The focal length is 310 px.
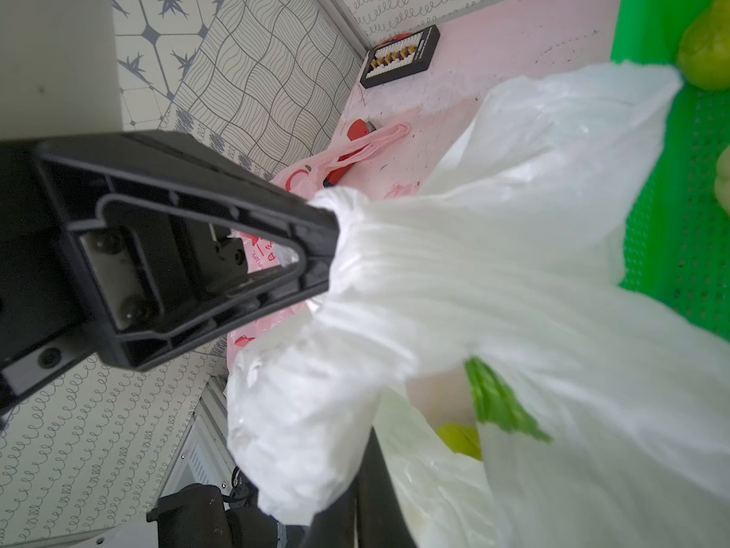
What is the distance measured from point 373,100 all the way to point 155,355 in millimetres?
572

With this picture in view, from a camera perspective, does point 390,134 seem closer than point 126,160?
No

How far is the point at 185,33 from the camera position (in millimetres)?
454

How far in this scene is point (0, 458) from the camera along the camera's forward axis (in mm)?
417

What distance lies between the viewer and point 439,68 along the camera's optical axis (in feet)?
1.573

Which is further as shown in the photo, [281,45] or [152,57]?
[281,45]

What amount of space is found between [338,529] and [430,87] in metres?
0.535

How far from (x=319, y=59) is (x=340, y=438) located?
71.2cm

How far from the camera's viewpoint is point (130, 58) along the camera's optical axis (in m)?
0.414

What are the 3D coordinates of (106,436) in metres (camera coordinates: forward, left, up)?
(0.501, 0.437, -0.255)

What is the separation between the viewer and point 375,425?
178 millimetres

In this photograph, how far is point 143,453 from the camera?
0.551 m

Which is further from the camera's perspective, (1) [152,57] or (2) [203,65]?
(2) [203,65]

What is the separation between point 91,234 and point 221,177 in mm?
37

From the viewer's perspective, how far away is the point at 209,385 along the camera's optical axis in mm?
597

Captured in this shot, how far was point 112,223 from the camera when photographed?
0.079 m

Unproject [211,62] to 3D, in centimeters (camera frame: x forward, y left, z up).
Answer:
(48.6, 25.2, 32.4)

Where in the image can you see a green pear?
(459, 439)
